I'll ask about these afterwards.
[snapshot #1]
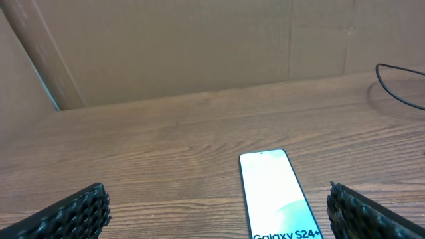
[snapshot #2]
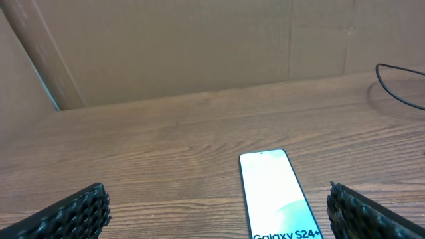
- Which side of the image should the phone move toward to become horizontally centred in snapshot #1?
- Left.
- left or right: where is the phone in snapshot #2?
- Right.
